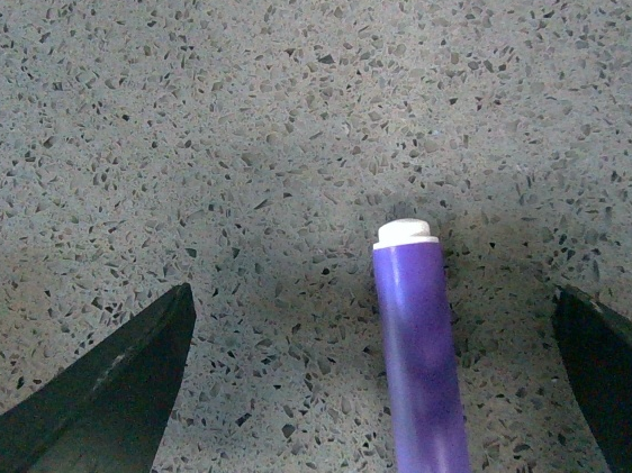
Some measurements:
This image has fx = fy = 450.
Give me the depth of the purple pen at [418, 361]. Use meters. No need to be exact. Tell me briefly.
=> 0.09m or so.
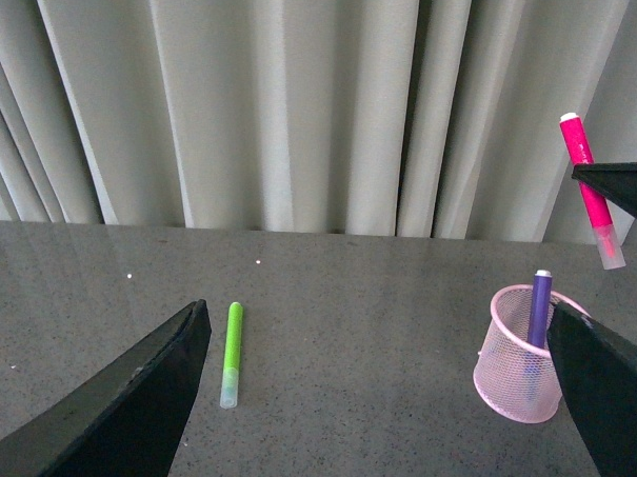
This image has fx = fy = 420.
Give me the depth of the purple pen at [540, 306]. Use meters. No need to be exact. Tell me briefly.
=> 0.38m or so.
